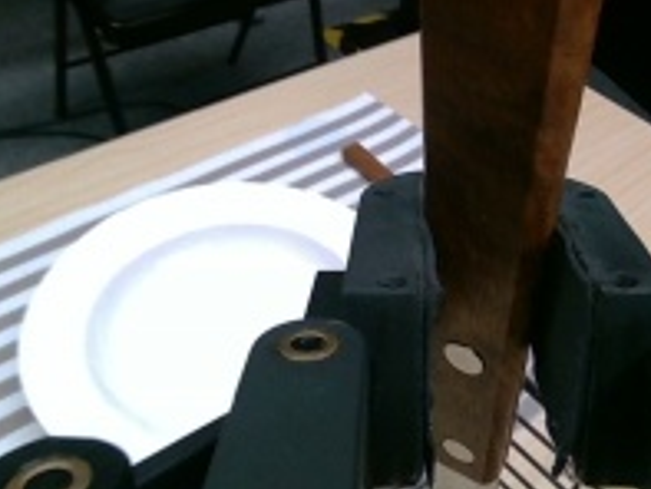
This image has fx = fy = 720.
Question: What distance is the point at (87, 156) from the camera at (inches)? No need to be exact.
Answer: 22 inches, roughly.

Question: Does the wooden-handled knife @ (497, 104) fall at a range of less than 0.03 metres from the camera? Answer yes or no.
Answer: no

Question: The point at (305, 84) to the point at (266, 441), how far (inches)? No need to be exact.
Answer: About 23 inches, straight-line.

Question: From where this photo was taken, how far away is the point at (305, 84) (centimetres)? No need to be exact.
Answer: Close to 62 centimetres.

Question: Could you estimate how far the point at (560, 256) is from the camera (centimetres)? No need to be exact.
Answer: Close to 9 centimetres.

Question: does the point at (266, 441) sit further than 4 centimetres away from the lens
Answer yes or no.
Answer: yes

